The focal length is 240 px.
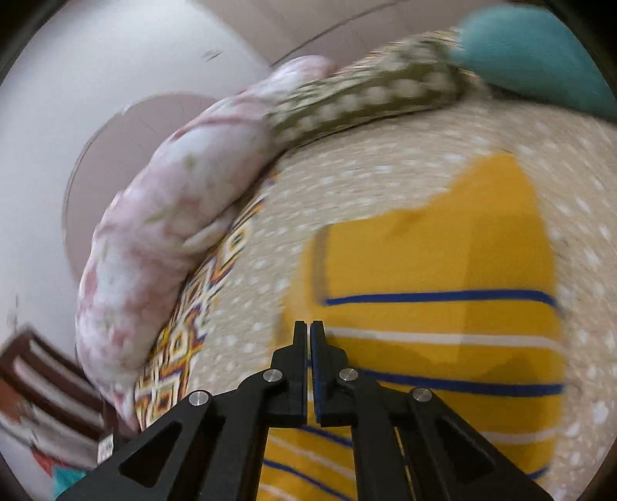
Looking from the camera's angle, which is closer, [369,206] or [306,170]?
[369,206]

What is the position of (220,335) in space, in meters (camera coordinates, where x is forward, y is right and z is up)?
(0.300, -0.114, -0.095)

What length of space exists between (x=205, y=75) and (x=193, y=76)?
0.100 m

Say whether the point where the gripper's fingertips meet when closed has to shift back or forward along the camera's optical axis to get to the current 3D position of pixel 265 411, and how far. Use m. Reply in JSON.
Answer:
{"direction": "back", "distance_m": 0.065}

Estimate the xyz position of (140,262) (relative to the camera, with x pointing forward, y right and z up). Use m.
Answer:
(0.394, -0.327, 0.007)

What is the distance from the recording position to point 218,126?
1.411 ft

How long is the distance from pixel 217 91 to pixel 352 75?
1.528 meters

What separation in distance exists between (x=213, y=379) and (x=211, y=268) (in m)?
0.242

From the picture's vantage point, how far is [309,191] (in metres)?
0.357

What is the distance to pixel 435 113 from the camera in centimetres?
25.8

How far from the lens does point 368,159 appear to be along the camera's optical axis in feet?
1.001

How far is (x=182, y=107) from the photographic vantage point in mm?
1093

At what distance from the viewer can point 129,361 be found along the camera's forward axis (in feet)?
1.280

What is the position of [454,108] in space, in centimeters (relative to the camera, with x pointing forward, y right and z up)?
(23.6, 22.0, 23.0)

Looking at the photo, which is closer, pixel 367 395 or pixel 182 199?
pixel 367 395

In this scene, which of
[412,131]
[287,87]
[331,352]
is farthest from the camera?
[287,87]

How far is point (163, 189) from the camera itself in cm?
38.3

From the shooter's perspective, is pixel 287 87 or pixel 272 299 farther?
pixel 287 87

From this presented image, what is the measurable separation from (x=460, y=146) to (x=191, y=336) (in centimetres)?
48.0

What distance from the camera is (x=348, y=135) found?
380 millimetres

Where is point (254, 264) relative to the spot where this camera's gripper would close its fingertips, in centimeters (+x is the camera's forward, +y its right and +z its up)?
(21.2, -7.4, 3.9)

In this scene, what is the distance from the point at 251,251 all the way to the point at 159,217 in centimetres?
20.2

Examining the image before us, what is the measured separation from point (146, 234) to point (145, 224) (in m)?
0.019

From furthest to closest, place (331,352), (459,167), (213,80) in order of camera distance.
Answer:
(213,80) > (459,167) > (331,352)

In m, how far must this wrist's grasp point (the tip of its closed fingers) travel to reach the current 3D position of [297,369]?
0.047

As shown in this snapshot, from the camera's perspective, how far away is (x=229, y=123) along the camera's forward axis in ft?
1.438

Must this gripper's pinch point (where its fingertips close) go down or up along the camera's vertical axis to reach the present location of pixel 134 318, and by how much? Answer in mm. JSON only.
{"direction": "down", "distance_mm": 73}
